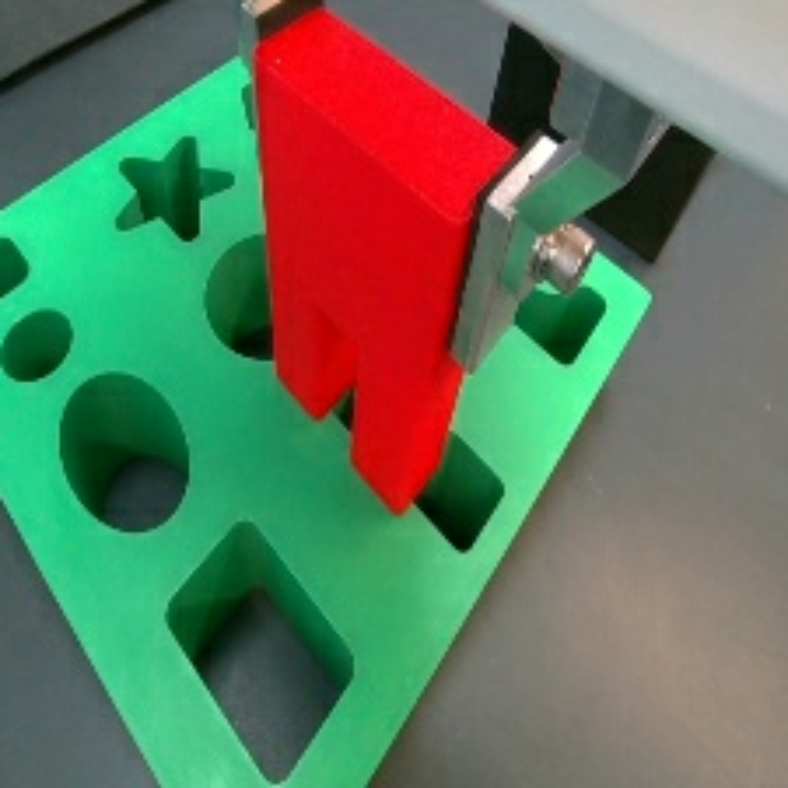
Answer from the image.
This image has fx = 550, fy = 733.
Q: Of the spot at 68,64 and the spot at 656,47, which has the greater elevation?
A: spot at 656,47
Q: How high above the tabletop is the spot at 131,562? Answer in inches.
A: 1.9
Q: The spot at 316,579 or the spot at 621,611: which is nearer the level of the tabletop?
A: spot at 621,611
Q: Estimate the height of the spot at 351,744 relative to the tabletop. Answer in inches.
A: 1.9
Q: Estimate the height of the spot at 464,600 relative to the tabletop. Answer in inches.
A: 1.9
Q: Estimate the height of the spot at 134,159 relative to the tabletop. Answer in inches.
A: 1.9
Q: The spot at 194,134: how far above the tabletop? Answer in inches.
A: 1.9
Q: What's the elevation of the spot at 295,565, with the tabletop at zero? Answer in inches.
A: 1.9
